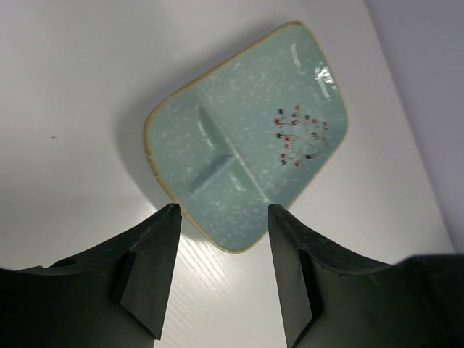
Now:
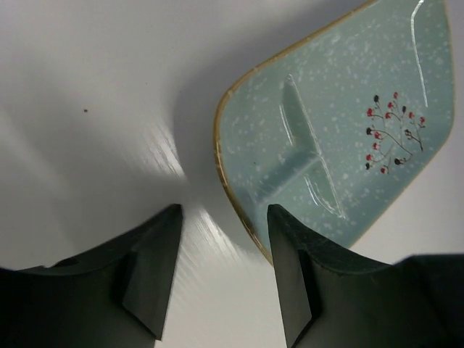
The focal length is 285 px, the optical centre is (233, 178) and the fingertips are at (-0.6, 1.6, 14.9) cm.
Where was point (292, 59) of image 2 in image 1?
[198, 88]
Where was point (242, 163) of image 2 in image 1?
[174, 165]
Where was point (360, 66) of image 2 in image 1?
[261, 89]
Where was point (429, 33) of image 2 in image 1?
[311, 61]
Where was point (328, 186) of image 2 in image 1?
[250, 179]
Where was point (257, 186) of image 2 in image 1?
[189, 182]
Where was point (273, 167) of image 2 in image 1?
[202, 168]
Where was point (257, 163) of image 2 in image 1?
[188, 165]
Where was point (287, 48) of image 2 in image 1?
[192, 81]
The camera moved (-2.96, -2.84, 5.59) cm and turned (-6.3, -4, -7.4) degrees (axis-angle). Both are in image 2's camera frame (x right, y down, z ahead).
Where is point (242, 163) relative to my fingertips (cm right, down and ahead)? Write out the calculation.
Same point in image 1: (174, 165)
Lens distortion: small
Without the rotation = (174, 165) rotated by (6.3, 4, 7.4) degrees = (198, 127)
Shift in x = 198 - 242 = -44 px
Pixels from centre = 198 - 233 = -35 px
Depth = (focal length * move right - pixels from centre * move ahead) / shift = (285 * (-2.96) - (-35) * 5.59) / (-44) = (-843.6 - (-195.65)) / (-44) = -647.95 / (-44) = 14.7 cm
Right of the camera = (x - centre x) * depth / focal length = (242 - 233) * 14.7 / 285 = 0.5 cm
Down from the camera = (y - centre y) * depth / focal length = (163 - 178) * 14.7 / 285 = -0.8 cm
Offset = (right, down, depth) - fingertips = (0.5, -0.8, 14.7) - (-0.6, 1.6, 14.9) = (1.1, -2.4, -0.2) cm
Between the fingers? no
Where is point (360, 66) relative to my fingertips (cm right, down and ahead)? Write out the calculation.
Same point in image 1: (261, 89)
Lens distortion: small
Without the rotation = (261, 89) rotated by (6.3, 4, 7.4) degrees = (297, 58)
Shift in x = 297 - 360 = -63 px
Pixels from centre = 297 - 233 = 64 px
Depth = (focal length * move right - pixels from centre * move ahead) / shift = (285 * (-2.96) - 64 * 5.59) / (-63) = (-843.6 - 357.76) / (-63) = -1201.36 / (-63) = 19.1 cm
Right of the camera = (x - centre x) * depth / focal length = (360 - 233) * 19.1 / 285 = 8.5 cm
Down from the camera = (y - centre y) * depth / focal length = (66 - 178) * 19.1 / 285 = -7.5 cm
Offset = (right, down, depth) - fingertips = (8.5, -7.5, 19.1) - (-0.6, 1.6, 14.9) = (9.1, -9.1, 4.2) cm
Between the fingers? no
